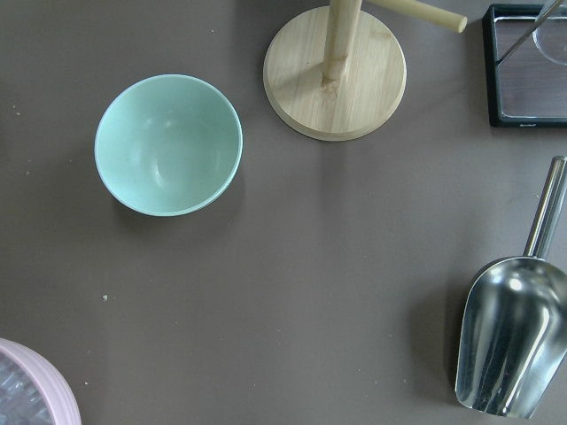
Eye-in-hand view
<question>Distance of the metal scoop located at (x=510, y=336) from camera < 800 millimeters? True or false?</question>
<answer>True</answer>
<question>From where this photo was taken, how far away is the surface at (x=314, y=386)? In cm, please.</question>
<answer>38.5 centimeters.</answer>
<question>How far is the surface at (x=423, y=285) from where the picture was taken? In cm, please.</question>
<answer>It's roughly 39.9 centimeters from the lens.</answer>
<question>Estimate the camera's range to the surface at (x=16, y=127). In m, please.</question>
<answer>The depth is 0.438 meters.</answer>
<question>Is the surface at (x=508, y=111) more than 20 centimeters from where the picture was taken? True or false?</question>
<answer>True</answer>
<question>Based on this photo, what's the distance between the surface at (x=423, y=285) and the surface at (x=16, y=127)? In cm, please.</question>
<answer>Somewhere around 45.4 centimeters.</answer>
